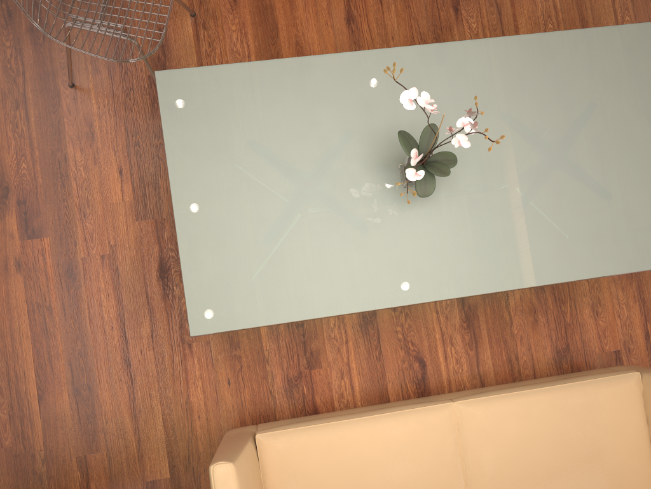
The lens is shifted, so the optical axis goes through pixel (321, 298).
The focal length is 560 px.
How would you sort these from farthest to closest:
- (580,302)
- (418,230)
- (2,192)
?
(580,302), (2,192), (418,230)

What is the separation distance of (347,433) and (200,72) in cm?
139

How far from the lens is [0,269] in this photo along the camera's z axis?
2.40 metres

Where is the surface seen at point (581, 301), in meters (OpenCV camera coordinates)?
(1.22, 0.01, 2.63)

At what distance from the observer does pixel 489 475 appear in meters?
2.12

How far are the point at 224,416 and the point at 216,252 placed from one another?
2.78 ft

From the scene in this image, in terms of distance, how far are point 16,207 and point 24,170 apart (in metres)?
0.17

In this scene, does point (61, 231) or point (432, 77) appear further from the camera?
point (61, 231)

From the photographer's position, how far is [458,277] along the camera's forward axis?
6.57 ft

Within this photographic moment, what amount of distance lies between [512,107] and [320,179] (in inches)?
30.0

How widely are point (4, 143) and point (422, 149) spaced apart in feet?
5.97

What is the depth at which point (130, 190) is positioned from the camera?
2.48m

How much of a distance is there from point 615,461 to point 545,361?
559 millimetres

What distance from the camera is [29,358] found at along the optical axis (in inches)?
94.1

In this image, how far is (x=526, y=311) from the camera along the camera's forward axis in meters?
2.60

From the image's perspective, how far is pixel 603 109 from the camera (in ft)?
6.87

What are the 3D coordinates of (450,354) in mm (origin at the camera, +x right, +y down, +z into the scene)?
(587, 254, 2554)

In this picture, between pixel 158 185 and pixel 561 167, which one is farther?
pixel 158 185

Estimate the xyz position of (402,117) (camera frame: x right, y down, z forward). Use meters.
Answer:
(0.29, -0.65, 2.02)

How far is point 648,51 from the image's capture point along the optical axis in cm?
213

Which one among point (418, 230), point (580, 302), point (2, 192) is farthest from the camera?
point (580, 302)

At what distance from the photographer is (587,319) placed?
8.61ft

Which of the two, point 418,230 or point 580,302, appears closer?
point 418,230
